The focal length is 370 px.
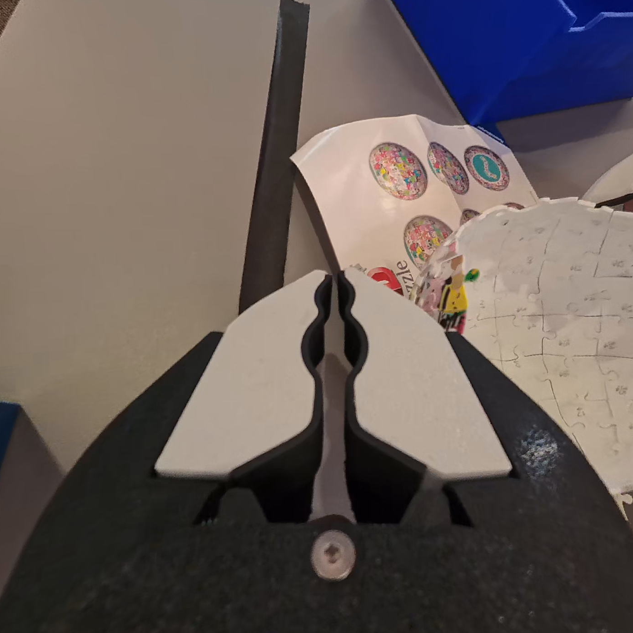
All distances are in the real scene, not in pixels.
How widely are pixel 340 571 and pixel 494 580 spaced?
0.068 feet

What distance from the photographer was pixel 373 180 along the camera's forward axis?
0.23 meters

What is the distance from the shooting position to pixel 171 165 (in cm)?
22.5

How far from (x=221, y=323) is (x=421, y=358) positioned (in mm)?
141

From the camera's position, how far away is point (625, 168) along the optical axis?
0.16 meters

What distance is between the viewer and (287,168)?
24.5 centimetres

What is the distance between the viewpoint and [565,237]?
0.17 meters

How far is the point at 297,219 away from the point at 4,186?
15.5 cm

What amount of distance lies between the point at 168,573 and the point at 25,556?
24mm

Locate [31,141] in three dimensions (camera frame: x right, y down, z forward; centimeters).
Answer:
(-15.6, -9.8, 20.9)

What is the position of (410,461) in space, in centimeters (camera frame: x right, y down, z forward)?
(1.7, 2.5, 6.5)

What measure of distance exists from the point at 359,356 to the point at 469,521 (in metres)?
0.05

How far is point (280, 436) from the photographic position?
0.07 meters

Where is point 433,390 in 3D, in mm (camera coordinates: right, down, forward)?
(26, 15, 78)

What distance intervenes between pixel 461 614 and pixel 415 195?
0.23m

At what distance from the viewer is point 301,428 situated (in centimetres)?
7.2

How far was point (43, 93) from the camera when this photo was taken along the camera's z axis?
21.9 cm

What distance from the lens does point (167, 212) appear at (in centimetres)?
21.6
